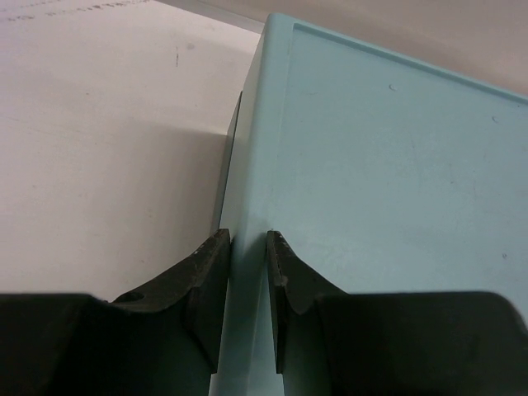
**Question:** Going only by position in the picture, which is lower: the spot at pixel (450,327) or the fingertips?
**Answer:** In the picture, the spot at pixel (450,327) appears lower than the fingertips.

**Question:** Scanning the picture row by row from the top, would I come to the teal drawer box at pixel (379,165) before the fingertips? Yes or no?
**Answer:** Yes.

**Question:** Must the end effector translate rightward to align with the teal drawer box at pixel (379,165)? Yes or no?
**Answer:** yes

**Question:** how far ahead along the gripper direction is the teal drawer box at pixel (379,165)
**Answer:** The fingertips would draw level with the teal drawer box at pixel (379,165) after a forward move of 0.048 meters.

